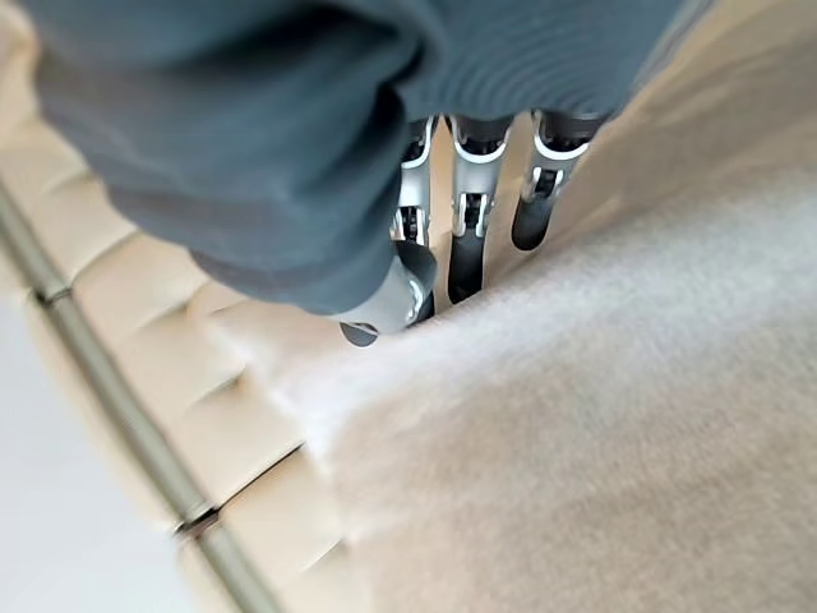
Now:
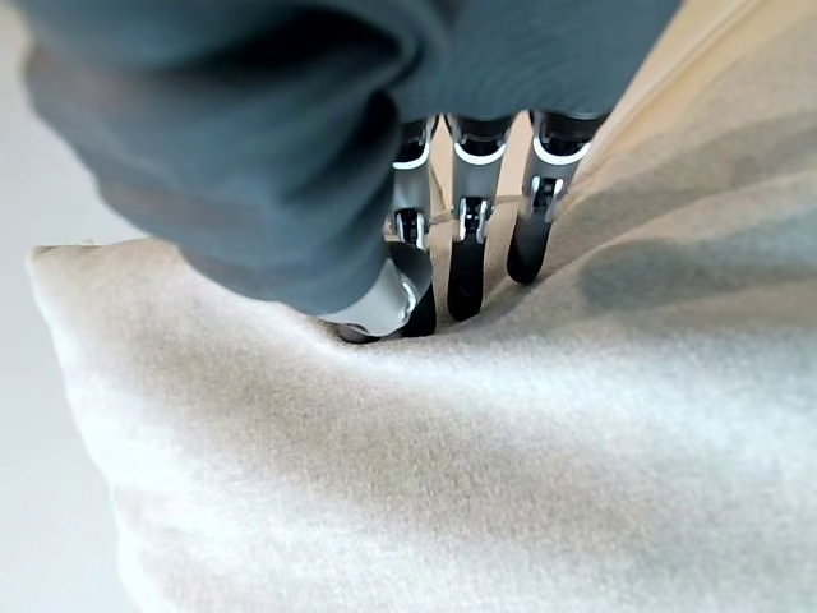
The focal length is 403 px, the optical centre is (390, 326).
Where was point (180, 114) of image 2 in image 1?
on the gripper
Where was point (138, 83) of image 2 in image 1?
on the gripper
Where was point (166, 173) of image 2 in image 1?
on the gripper
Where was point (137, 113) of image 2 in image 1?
on the gripper
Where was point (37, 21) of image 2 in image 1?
on the gripper
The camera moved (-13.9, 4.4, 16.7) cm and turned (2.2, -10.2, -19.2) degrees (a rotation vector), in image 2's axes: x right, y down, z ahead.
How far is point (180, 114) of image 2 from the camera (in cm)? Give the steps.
Same point in image 1: it moves with the camera, so can't triangulate
Estimated depth ~ 4.2 cm
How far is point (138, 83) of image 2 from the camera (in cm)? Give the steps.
Same point in image 1: it moves with the camera, so can't triangulate
Estimated depth ~ 4.0 cm
